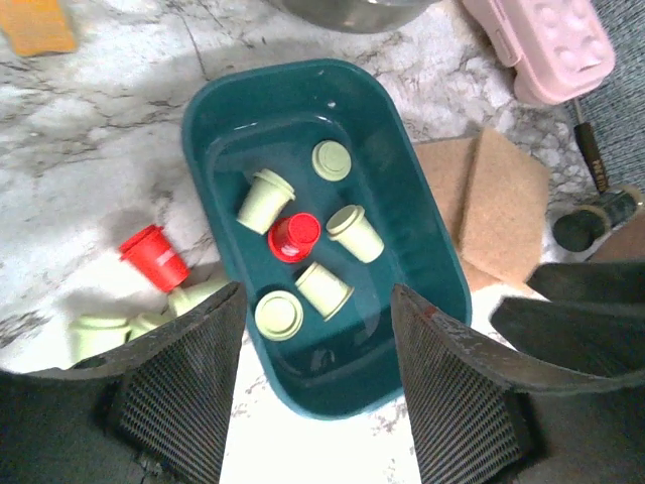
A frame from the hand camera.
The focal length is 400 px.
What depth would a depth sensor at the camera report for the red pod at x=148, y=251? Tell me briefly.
Along the camera's viewing axis, the red pod at x=148, y=251 is 26.2 centimetres out.
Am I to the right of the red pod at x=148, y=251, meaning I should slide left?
yes
